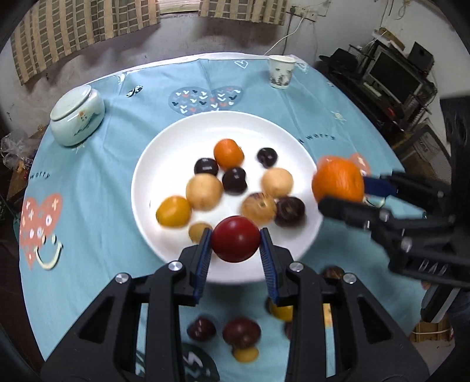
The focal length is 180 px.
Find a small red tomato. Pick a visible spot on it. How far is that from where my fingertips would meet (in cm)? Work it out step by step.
Where the fingertips would meet: pixel (234, 233), depth ≈ 13.1 cm
Small red tomato: pixel (235, 238), depth ≈ 10.8 cm
Ahead = object depth - fingertip depth = 10.8 - 13.1 = -2.3 cm
Right of the fingertips ≈ 0.1 cm
Down from the fingertips ≈ -0.3 cm
Straight-line distance = sqrt(ahead^2 + right^2 + down^2) = sqrt((-2.3)^2 + 0.1^2 + (-0.3)^2) = 2.3 cm
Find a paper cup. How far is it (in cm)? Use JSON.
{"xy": [281, 65], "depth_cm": 35.4}
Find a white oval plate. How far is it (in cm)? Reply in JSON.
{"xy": [164, 170], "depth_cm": 24.0}
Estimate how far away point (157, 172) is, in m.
0.234
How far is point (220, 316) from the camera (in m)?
0.165
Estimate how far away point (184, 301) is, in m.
0.064
